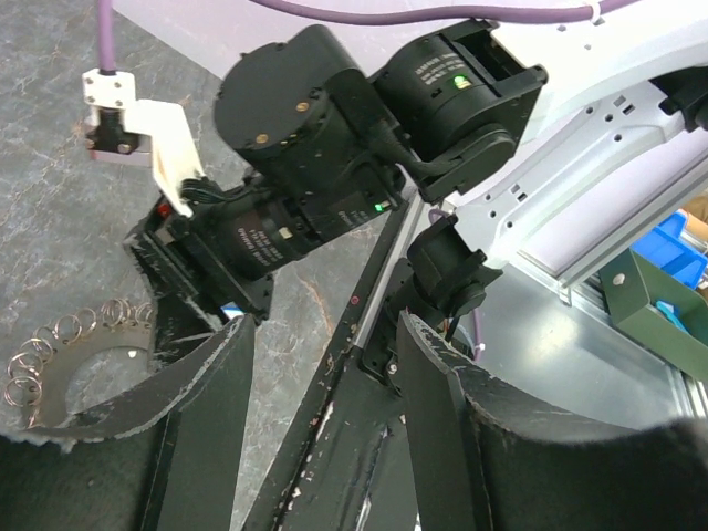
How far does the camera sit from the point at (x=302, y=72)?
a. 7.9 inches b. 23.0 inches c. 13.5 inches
a.
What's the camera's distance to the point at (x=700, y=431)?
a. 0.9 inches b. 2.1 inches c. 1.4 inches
c.
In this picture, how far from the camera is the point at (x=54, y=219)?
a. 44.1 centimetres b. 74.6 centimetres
a.
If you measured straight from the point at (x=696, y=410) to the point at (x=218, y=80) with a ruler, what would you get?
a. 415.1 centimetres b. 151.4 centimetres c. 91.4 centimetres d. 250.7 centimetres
c.
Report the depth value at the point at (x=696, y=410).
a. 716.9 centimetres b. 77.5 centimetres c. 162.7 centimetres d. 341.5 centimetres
b.
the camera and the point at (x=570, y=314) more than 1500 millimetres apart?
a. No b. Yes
a.
